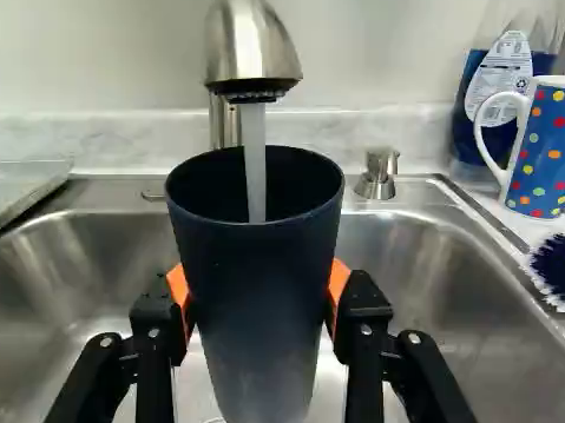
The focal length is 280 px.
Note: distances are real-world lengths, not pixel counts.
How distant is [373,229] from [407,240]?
0.040 metres

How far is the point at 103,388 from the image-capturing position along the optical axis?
4.04 inches

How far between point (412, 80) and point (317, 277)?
0.410 metres

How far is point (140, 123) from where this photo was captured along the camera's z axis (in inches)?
16.47

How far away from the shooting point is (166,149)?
43.8cm

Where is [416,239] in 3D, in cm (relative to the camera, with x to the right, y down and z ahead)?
(15.3, 3.3, 33.9)

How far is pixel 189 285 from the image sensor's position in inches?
4.51

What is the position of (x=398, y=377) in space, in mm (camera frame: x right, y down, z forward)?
(46, 67, 117)

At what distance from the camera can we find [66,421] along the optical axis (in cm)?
8.3

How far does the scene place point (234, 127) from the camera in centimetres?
30.8

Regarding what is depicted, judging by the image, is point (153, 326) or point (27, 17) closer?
point (153, 326)

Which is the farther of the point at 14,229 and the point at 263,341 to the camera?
the point at 14,229

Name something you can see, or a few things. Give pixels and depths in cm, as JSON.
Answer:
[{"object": "cup", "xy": [253, 352], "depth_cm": 11.4}, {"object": "sink", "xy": [435, 269], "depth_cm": 33.1}]

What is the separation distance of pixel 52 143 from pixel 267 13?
0.463 m

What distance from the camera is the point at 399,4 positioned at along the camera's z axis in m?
0.372

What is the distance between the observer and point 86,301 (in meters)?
0.385

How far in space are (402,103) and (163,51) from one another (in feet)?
1.166

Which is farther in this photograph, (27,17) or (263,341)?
(27,17)
